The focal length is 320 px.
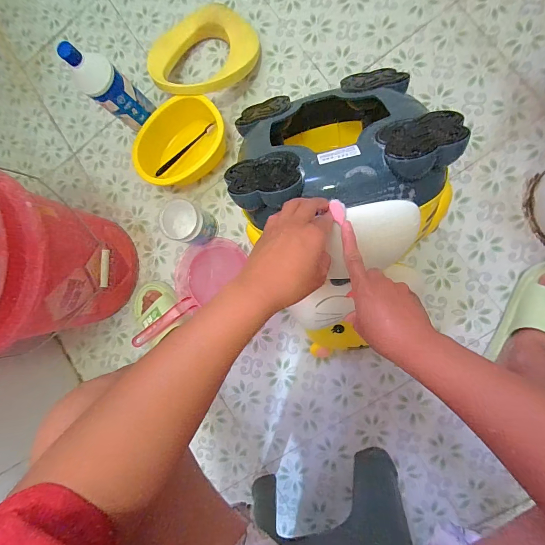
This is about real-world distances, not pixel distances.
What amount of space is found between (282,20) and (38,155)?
695mm

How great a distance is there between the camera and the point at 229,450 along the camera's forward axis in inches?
28.36

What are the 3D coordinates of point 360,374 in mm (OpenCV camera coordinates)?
(189, 220, 678)

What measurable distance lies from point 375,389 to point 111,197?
770 mm

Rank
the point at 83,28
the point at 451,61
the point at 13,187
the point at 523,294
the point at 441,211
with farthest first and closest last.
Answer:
the point at 83,28 > the point at 451,61 > the point at 523,294 > the point at 13,187 > the point at 441,211

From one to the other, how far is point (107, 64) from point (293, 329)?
61.3cm

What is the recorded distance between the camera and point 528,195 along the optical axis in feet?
2.071

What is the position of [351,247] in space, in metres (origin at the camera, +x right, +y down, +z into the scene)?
(0.091, -0.029, 0.361)

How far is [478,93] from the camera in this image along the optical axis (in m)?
0.654

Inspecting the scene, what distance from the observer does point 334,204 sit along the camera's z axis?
0.366 meters

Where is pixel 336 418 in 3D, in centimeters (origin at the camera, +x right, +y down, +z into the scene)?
(13.8, 31.3, 67.7)

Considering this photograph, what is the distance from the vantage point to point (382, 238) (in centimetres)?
41.7

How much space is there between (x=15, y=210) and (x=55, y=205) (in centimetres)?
7.8

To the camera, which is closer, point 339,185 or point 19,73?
point 339,185

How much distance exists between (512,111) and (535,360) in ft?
1.623

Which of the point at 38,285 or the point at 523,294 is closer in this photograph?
the point at 38,285

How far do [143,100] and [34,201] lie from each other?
0.326 m

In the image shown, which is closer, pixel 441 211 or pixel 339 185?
pixel 339 185

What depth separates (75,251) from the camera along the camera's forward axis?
1.821 ft

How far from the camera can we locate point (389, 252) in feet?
1.408

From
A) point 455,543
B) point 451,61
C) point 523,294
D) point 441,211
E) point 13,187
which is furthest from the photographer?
point 451,61

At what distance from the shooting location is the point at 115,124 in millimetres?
791

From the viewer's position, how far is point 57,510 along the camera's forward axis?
183 millimetres
